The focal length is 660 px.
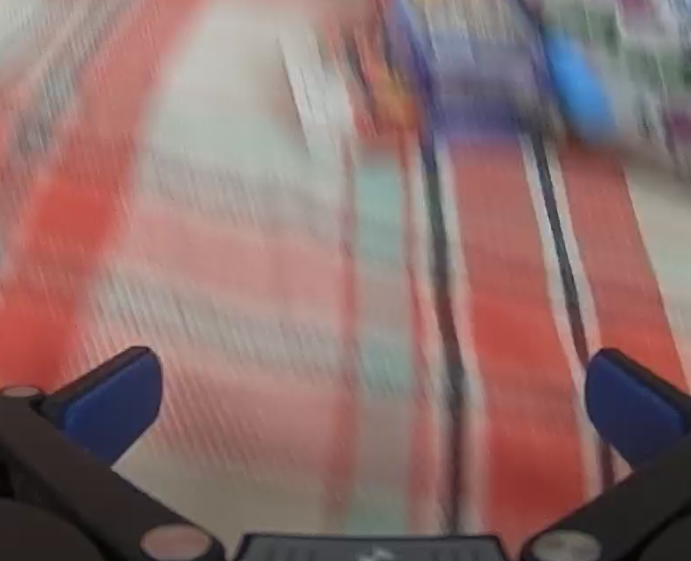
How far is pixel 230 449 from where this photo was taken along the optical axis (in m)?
0.174

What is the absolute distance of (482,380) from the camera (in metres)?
0.199

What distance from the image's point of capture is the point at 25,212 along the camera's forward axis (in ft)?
0.663

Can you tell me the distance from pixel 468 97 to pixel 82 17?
17.7 centimetres

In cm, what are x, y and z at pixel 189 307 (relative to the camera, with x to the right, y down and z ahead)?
(-4.7, 0.9, 19.6)

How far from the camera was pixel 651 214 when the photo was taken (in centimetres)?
25.9

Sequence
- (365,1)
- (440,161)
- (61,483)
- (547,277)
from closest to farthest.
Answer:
(61,483) → (547,277) → (440,161) → (365,1)

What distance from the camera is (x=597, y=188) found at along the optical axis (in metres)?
0.264

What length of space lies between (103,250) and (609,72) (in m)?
0.220

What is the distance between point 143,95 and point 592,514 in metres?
0.228

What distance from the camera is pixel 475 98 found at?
26.2 centimetres

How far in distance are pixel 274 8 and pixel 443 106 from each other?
0.334ft

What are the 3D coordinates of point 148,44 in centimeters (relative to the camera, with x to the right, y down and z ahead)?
(-8.6, -10.0, 26.3)

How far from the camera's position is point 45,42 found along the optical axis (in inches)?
9.98

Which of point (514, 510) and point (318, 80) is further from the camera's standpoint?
point (318, 80)

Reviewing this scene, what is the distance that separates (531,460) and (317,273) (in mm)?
89

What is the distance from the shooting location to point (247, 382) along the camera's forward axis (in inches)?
7.33

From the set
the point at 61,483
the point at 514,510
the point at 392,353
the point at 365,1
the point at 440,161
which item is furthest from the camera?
the point at 365,1

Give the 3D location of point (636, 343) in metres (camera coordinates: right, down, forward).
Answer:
(0.102, 0.024, 0.218)

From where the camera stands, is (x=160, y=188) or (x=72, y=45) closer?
(x=160, y=188)

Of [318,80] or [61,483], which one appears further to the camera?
[318,80]

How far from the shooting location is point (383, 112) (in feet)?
0.821

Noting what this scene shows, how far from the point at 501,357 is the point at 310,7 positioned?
0.196m
